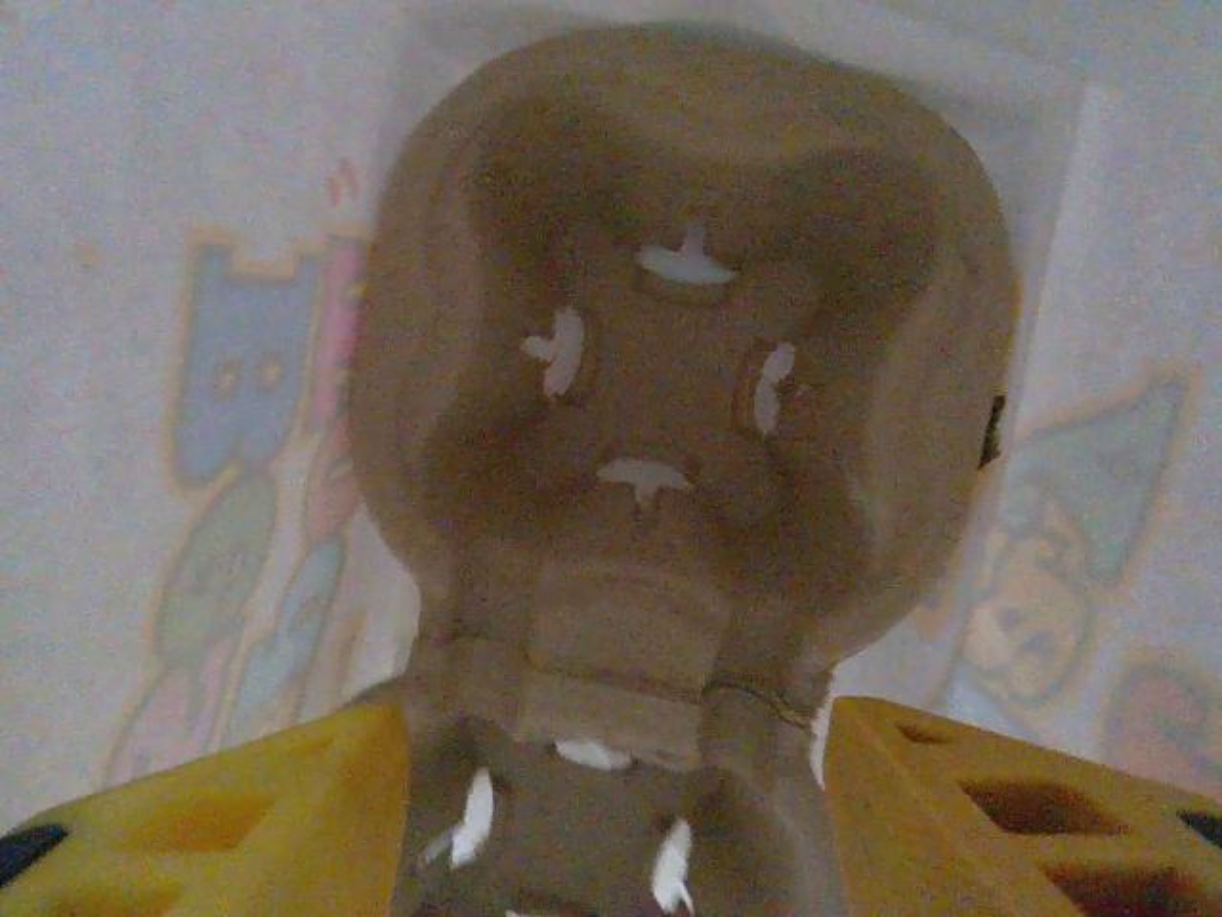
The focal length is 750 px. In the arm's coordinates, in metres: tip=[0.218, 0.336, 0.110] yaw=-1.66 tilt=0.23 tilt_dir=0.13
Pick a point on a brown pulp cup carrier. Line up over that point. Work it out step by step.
Brown pulp cup carrier: at (678, 363)
Where the gripper would land: (631, 510)
Offset right in the picture ≈ 0.010 m
Offset up in the picture ≈ 0.040 m
Picture right, in the arm's axes = (cos(yaw), sin(yaw)) = (cos(-1.66), sin(-1.66)) = (-0.089, -0.996)
Picture up, in the arm's axes = (-sin(yaw), cos(yaw)) = (0.996, -0.089)
Move = offset right × picture right + offset up × picture up = 0.010 × (-0.089, -0.996) + 0.040 × (0.996, -0.089) = (0.039, -0.014) m
New position = tip + move = (0.218, 0.336) + (0.039, -0.014) = (0.257, 0.322) m
Length of the move = √(0.039² + (-0.014)²) = 0.041 m
Lined up to begin with (within 0.02 m)? 0.041 ≥ 0.02, so no
